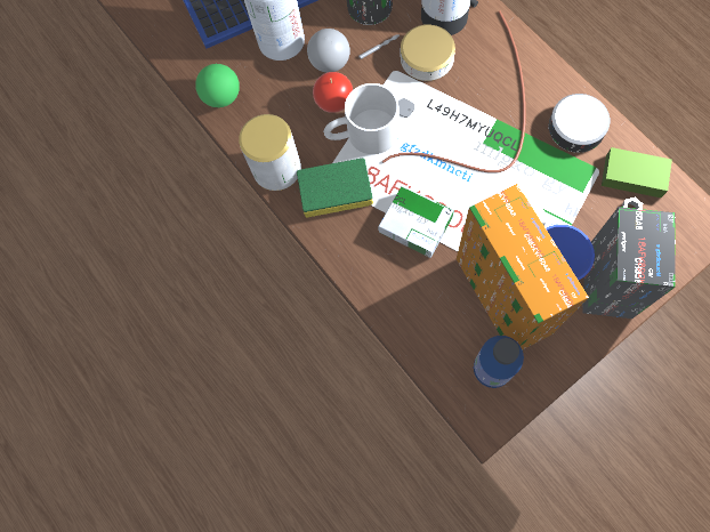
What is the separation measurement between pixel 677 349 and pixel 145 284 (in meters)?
1.370

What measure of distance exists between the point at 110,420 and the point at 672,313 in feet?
4.718

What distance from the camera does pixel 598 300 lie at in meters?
0.960

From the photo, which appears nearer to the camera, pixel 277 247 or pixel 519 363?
pixel 519 363

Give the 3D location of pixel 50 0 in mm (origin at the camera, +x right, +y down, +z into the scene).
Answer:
(-933, -814, 2236)

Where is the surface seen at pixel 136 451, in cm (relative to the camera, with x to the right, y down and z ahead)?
(-53.7, 45.6, 182.9)

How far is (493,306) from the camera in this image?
0.981 meters

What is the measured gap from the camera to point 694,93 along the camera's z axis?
2.024m

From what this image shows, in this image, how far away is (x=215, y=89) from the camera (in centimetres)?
110.0

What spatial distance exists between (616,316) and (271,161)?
52.7cm

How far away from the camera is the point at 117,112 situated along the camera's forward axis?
2.109 metres

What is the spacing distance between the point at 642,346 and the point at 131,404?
1284mm

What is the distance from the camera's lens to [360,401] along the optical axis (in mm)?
1833

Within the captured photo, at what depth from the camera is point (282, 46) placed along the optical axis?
114.0 centimetres

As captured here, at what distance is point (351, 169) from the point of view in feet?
3.548

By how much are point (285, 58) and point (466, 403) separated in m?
0.607

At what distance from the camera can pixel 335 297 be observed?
1.913 metres

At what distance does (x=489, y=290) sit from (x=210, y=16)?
0.643 m

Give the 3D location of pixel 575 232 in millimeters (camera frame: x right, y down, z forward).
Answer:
(293, -45, 972)
